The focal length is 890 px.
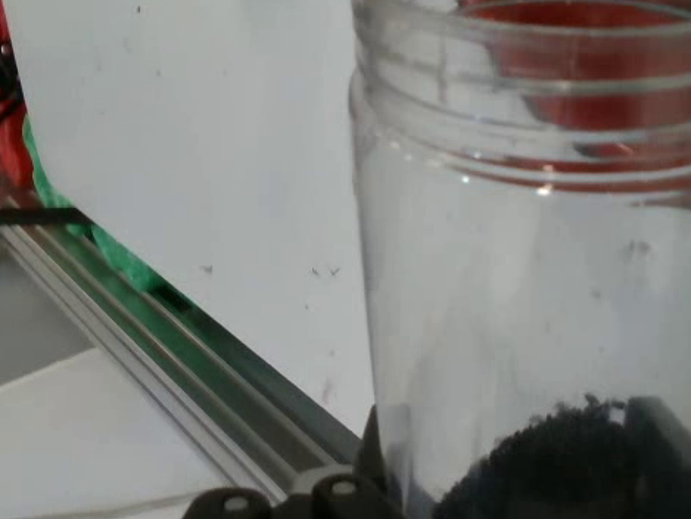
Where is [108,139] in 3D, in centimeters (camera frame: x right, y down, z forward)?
(-16.6, -8.4, 63.0)

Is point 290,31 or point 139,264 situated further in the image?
point 139,264

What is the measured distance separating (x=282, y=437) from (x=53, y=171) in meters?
0.30

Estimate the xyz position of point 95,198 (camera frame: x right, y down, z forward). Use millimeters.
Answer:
(-194, -47, 696)

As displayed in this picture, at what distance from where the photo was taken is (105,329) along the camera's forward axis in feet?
2.78

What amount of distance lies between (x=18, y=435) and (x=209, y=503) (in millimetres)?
722

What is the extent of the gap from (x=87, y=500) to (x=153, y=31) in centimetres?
39.6

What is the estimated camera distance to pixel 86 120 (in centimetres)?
65.3

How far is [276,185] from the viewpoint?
45.9 cm

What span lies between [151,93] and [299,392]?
0.33 meters

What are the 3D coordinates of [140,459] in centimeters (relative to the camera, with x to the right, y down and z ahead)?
(-17.4, 17.0, 75.5)

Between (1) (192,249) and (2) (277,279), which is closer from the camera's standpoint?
(2) (277,279)

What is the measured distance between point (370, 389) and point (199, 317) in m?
0.41

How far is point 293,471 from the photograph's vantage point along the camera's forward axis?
62.6 centimetres

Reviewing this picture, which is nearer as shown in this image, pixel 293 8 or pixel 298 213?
pixel 293 8

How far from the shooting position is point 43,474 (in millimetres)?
749

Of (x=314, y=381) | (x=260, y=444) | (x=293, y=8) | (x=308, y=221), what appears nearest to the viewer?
(x=293, y=8)

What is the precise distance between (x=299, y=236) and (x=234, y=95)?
0.264ft

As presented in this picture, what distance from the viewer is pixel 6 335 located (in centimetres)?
93.5

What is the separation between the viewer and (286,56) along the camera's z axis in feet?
1.35

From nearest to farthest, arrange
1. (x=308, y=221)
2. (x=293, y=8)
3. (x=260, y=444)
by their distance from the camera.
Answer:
(x=293, y=8) < (x=308, y=221) < (x=260, y=444)

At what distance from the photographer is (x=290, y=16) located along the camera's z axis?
0.40m

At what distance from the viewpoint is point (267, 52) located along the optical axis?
1.393 ft
